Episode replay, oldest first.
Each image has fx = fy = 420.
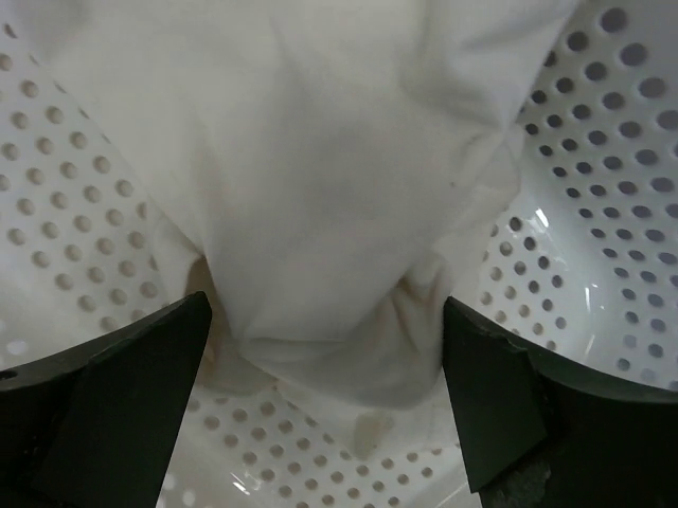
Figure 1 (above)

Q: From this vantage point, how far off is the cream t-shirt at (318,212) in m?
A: 0.126 metres
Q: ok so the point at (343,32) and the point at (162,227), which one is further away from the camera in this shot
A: the point at (162,227)
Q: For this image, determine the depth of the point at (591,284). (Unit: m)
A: 0.183 metres
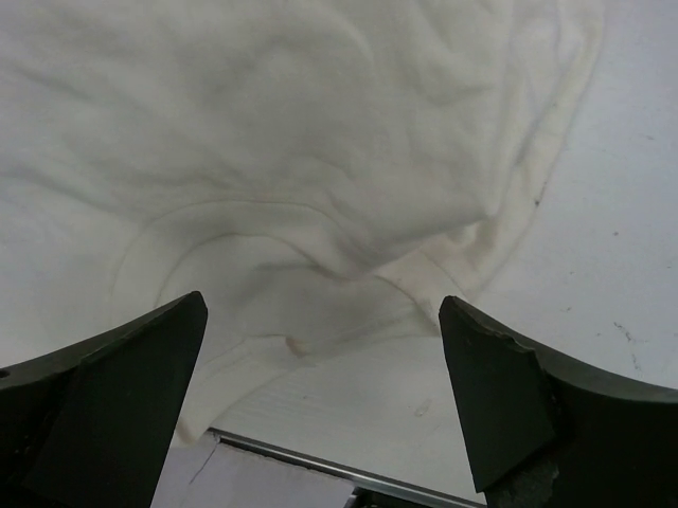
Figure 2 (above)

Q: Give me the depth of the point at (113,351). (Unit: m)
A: 0.092 metres
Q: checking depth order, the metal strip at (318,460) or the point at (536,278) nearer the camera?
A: the point at (536,278)
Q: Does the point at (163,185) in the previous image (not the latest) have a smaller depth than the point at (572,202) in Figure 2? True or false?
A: true
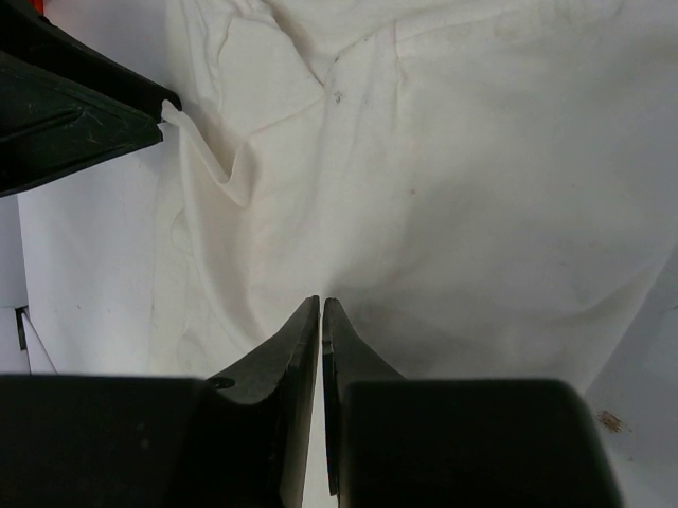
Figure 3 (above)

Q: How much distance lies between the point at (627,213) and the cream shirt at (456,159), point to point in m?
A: 0.048 metres
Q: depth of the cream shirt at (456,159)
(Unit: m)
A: 0.127 metres
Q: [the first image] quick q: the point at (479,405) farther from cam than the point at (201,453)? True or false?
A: false
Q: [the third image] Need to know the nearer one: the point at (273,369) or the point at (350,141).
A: the point at (273,369)
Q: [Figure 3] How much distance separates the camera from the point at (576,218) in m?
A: 0.109 metres
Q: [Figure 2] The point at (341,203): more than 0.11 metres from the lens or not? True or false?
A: true
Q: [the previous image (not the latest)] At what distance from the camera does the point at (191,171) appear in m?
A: 0.189 metres
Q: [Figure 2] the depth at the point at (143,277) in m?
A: 0.209 metres
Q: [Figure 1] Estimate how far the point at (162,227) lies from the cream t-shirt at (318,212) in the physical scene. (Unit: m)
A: 0.063 metres
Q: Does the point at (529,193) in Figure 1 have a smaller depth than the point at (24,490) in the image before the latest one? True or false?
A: false
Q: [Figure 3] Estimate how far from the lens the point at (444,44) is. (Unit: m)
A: 0.122 metres
